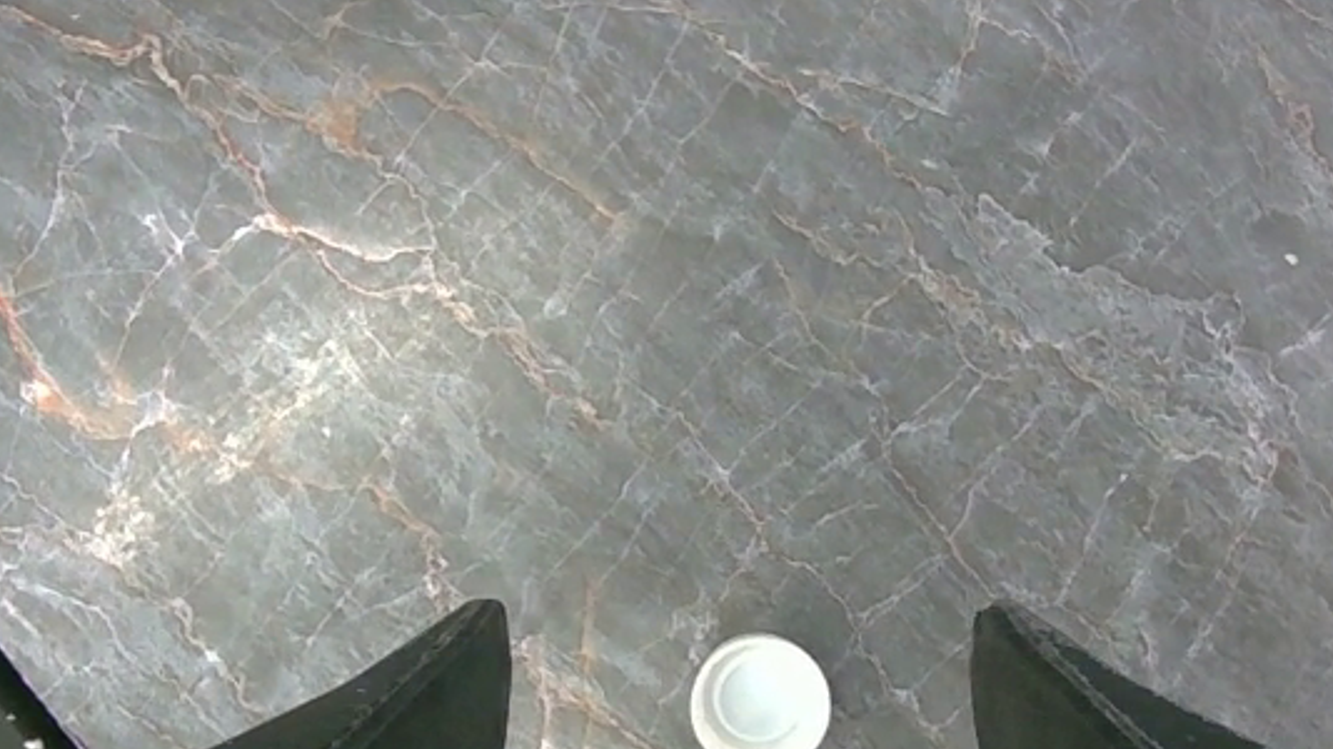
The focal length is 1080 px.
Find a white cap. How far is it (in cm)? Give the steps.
Location: (760, 705)
Opposite edges: (690, 706), (832, 706)
Size in pixels = 832 − 690 = 142 px
Physical size ≈ 3.3 cm
Distance from the camera = focal length × physical size / size in pixels = 1080 × 3.3 / 142 = 25.1 cm
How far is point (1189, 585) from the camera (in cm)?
25.8
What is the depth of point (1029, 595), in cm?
25.6
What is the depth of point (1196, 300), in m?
0.257
